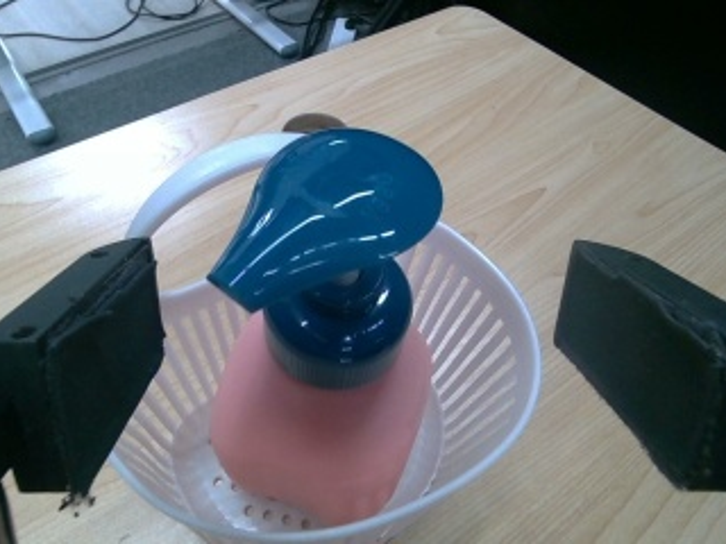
### What's the camera's distance to the spot at pixel column 241, row 474 (inches)? Just the number.
5.9

### What depth would a depth sensor at the camera report for the pink bottle near column 318, row 422 (inches)? Just the number.
5.1

### How far from the pink bottle near column 318, row 422 is the spot at pixel column 305, row 155 (inches)? Just the number.
2.9

